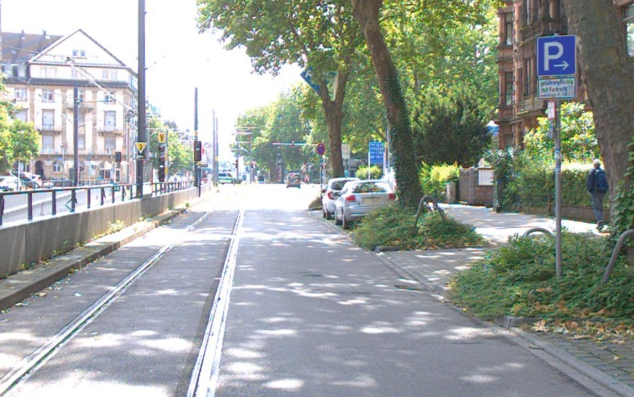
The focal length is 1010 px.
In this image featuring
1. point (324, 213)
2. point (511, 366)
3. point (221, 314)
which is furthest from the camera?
point (324, 213)

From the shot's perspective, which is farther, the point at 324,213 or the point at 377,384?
the point at 324,213

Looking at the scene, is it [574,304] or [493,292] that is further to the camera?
[493,292]

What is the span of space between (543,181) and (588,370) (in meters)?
27.7

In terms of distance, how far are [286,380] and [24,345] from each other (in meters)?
2.76

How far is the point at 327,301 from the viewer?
12981 mm

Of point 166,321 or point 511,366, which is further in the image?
point 166,321

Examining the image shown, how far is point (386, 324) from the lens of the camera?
10920 mm

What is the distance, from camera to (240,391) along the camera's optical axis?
7.39 m

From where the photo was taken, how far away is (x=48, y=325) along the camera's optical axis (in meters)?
10.4

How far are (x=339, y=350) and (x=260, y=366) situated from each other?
1242 mm

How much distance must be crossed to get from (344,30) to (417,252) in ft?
92.9

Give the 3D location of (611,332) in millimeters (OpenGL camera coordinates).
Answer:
(2880, -1249, -10072)

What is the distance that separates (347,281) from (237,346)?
21.7 feet

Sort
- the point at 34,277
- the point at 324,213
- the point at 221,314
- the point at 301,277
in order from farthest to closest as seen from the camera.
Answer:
1. the point at 324,213
2. the point at 301,277
3. the point at 34,277
4. the point at 221,314

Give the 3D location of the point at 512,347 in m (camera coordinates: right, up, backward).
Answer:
(1.81, -1.32, -9.47)

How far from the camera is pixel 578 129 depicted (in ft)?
128

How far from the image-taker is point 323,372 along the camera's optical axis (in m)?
8.19

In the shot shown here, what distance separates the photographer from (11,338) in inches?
380

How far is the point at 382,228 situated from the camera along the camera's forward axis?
2353cm

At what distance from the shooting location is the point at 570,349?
9217 millimetres

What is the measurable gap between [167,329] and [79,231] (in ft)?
32.9

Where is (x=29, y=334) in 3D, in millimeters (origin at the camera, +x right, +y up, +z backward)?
(-2841, -1275, -9869)
